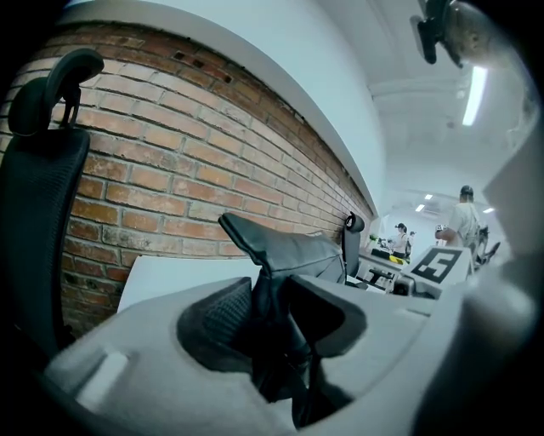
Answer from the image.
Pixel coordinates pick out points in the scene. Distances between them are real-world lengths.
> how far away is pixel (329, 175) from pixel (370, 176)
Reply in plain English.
The distance is about 64.2 cm.
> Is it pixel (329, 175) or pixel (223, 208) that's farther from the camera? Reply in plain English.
Probably pixel (329, 175).
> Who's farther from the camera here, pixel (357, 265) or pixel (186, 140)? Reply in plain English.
Pixel (357, 265), by depth.
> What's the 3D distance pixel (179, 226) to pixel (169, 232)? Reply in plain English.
My estimate is 3.5 cm.
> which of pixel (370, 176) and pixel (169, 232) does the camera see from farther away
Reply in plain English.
It's pixel (370, 176).
